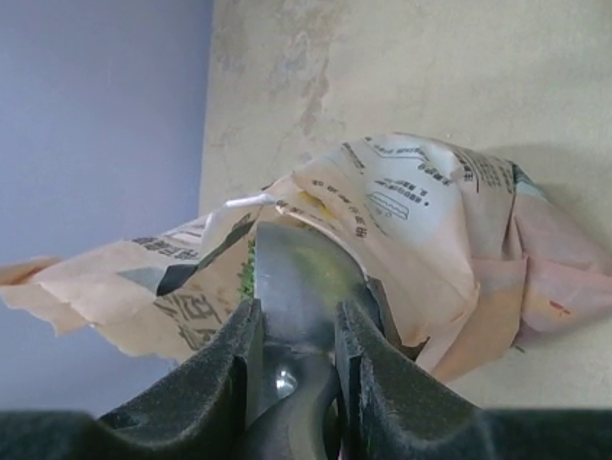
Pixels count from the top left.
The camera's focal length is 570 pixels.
Looking at this photo, what's the depth of pixel (221, 134)? Use a full sentence.
Pixel (221, 134) sits 29.2 inches from the camera.
Pixel (590, 131): how much farther than pixel (215, 383)? Use a full sentence.
The depth gap between pixel (215, 383) and the farther pixel (590, 131) is 8.4 inches.
Depth reading at pixel (67, 68)? Use a full sentence.
In camera coordinates, pixel (67, 68) has a depth of 28.4 inches.
Please tell me the depth of pixel (68, 18) as seen from the camera. Use a full sentence.
The estimated depth of pixel (68, 18) from the camera is 28.2 inches.
Under 7 inches from the camera, pixel (569, 380)? Write 1 for yes and 0 for no.
0
